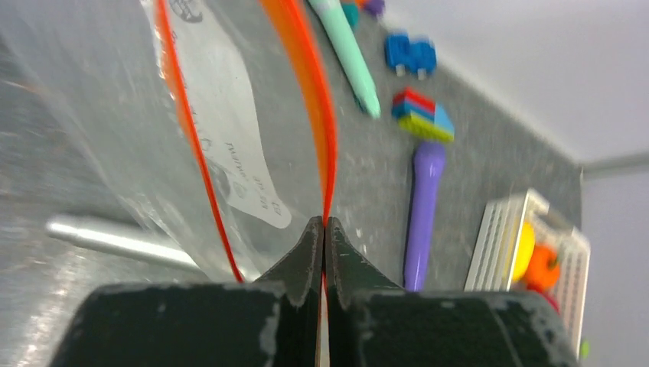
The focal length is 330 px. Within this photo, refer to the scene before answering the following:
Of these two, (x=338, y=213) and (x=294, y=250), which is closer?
(x=294, y=250)

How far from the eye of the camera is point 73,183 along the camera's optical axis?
32.0 cm

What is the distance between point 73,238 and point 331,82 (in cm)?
36.2

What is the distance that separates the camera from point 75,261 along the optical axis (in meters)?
0.311

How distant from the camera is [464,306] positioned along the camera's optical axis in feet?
0.106

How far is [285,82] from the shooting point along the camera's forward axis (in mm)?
450

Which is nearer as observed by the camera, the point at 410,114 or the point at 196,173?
the point at 196,173

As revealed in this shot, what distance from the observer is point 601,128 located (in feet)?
2.302

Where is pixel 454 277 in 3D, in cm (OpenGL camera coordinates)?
(20.6, -15.3, -54.5)

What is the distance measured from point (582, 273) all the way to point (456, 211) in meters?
0.267

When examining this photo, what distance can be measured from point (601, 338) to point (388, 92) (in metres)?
0.692

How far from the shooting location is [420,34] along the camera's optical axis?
59.6cm

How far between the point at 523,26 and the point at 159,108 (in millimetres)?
554

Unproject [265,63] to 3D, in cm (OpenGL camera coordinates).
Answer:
(-8.5, 16.3, -44.1)

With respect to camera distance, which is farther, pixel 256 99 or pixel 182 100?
pixel 256 99

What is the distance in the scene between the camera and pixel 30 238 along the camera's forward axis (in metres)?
0.299

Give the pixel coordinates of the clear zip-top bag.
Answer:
(153,115)

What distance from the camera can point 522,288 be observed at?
1.958ft
